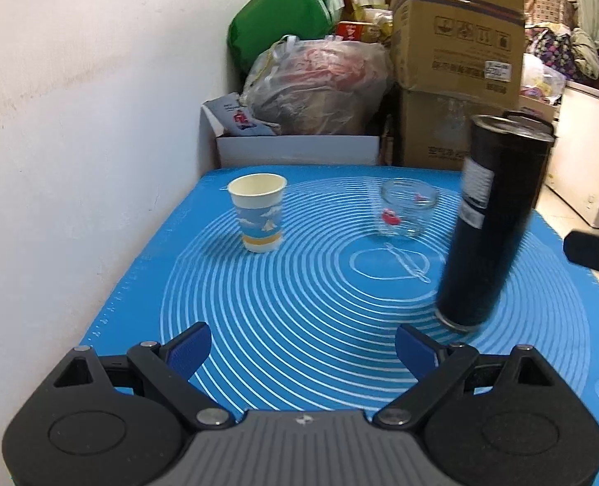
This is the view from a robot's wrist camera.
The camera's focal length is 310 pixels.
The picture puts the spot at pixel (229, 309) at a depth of 31 cm.
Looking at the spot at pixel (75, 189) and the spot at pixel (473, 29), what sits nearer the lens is the spot at pixel (75, 189).
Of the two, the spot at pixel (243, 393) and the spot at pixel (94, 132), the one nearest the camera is the spot at pixel (243, 393).
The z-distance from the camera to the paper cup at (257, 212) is 36 cm.
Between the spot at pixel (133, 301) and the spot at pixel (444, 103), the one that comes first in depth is the spot at pixel (133, 301).
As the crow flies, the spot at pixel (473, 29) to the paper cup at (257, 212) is 55 cm.
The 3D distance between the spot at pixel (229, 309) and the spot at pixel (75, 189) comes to 23 cm.
